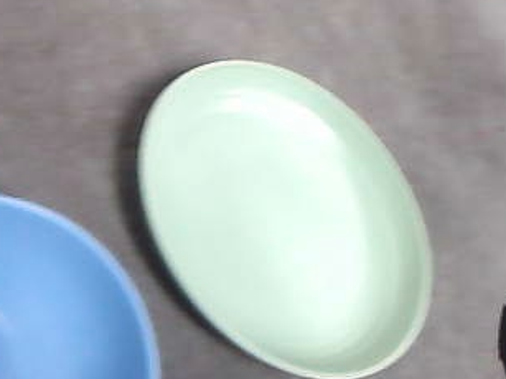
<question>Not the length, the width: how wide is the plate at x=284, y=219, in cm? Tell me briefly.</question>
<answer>I'd estimate 20.0 centimeters.</answer>
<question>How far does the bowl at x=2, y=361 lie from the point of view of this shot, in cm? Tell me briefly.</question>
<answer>It's roughly 32.4 centimeters from the lens.</answer>
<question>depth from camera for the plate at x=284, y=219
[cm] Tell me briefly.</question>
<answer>45.5 centimeters from the camera.</answer>
